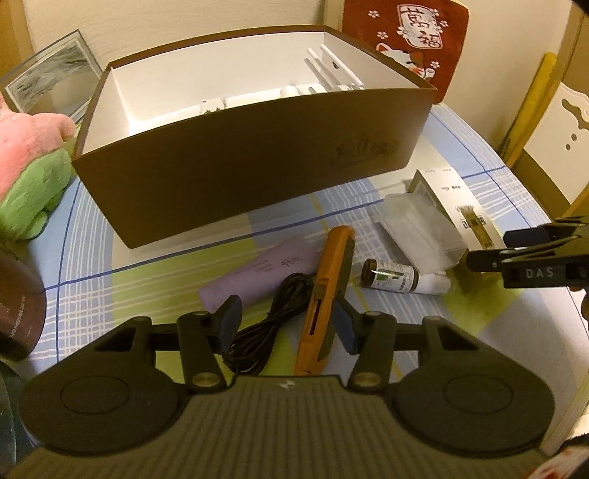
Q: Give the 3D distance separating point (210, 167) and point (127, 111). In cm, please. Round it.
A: 26 centimetres
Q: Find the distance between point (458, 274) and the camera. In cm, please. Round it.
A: 23 centimetres
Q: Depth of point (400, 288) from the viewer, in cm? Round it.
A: 21 centimetres
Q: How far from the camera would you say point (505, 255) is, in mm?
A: 155 millimetres
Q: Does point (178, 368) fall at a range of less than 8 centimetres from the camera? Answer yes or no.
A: No
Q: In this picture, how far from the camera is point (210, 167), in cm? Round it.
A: 20 centimetres
